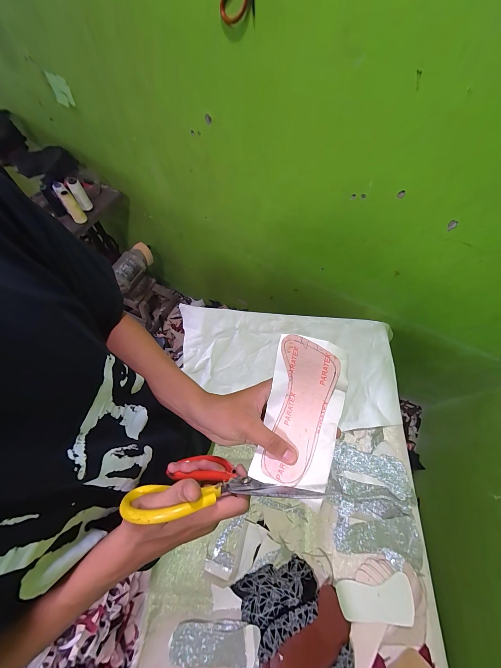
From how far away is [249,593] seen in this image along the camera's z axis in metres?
0.51

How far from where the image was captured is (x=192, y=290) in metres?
1.56

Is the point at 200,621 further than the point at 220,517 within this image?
Yes

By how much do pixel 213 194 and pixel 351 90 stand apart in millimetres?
527

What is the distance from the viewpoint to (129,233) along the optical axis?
129.4 centimetres

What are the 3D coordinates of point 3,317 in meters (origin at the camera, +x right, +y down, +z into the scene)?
(-0.185, -0.013, 0.184)

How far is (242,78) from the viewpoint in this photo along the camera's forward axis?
554 millimetres

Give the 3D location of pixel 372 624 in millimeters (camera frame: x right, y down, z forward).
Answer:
(241, 572, 485)

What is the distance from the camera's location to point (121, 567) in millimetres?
245

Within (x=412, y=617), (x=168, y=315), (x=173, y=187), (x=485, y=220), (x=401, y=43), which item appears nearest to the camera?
(x=401, y=43)

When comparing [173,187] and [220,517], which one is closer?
[220,517]

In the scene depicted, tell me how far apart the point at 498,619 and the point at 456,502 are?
0.33 metres

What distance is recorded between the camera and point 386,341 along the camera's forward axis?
2.532 feet

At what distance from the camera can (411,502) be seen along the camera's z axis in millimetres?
579

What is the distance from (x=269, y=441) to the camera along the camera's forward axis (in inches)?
10.23

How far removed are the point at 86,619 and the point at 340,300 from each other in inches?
65.57

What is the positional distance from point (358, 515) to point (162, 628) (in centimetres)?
46.3

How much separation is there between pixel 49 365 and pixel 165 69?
0.80 meters

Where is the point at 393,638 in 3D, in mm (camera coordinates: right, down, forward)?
(281, 598, 484)

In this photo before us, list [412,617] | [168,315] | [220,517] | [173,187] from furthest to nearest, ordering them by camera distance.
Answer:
[168,315] > [173,187] > [412,617] > [220,517]

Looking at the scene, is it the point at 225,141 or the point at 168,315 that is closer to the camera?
the point at 225,141

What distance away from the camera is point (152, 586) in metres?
0.52

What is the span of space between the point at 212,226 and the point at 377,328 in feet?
2.46
